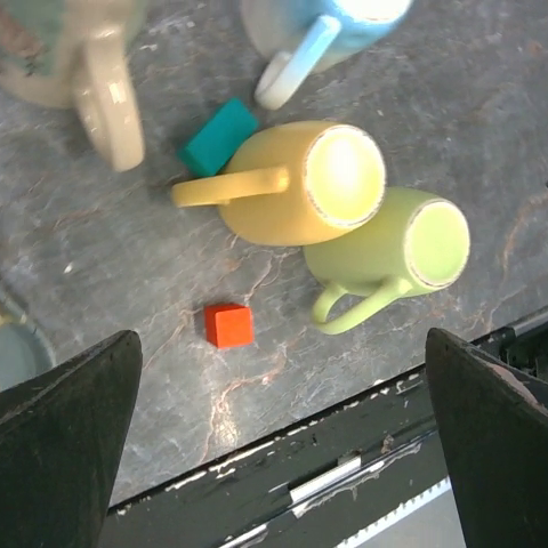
[request] Cropping away the lower part of the picture bit by bit, which of the red block located at x=227, y=316 or the handle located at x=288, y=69 is the last to remain?
[reply] the handle
[request] From the viewpoint of someone facing the lens, which side is the red block located at x=227, y=316 on when compared to the mug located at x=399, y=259, left or right?
[reply] right
[request] If a bug swapped left and right in a detector, which object would it wrongly call the left one, the handle or the mug?
[reply] the mug
